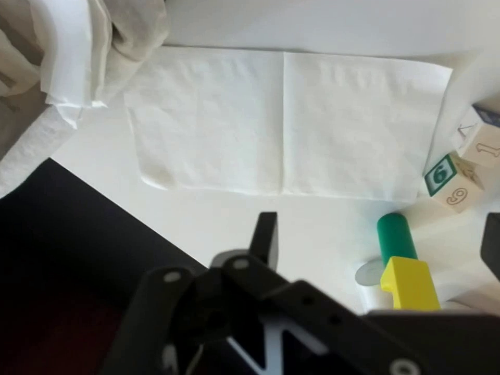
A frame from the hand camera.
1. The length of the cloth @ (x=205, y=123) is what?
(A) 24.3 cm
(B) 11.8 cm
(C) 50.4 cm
(A)
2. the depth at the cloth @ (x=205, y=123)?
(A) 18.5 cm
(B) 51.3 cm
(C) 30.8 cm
(C)
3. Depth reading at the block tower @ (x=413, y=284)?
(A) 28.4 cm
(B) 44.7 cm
(A)
